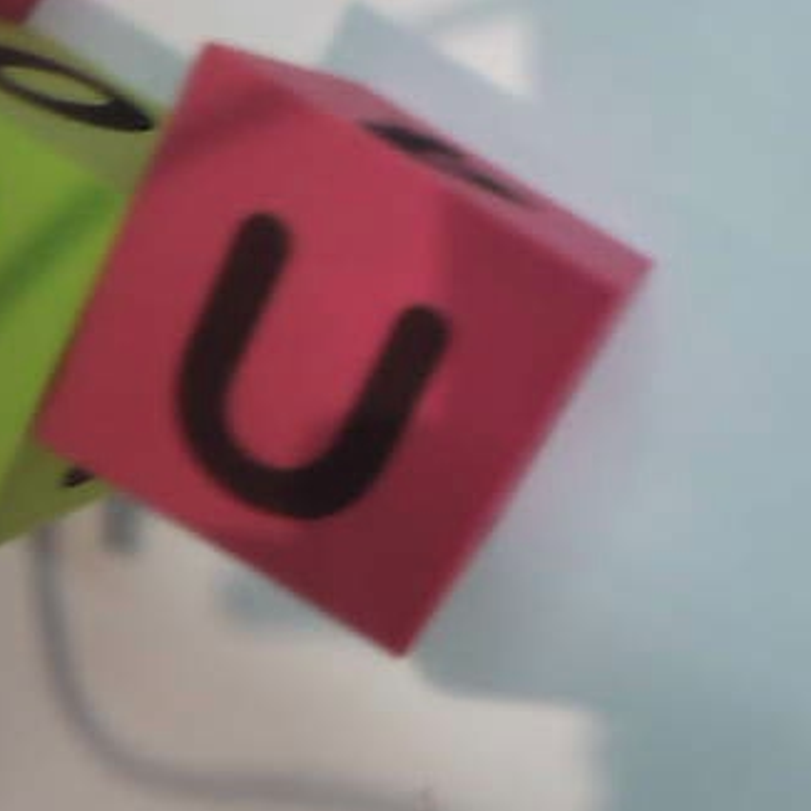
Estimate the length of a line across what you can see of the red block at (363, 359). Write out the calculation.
Physical span ≈ 5.0 cm
Opposite edges: (127, 219), (529, 458)
Span in the image = sqrt((529 - 127)^2 + (458 - 219)^2) = 468 px
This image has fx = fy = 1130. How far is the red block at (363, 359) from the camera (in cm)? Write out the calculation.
Depth = focal length * physical span / span in the image = 1130 * 5.0 / 468 = 12.1 cm
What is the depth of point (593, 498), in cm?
17.2
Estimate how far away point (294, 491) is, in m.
0.124
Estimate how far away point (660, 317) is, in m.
0.165
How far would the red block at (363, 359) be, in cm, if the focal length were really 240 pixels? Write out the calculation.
Depth = focal length * physical span / span in the image = 240 * 5.0 / 468 = 2.6 cm
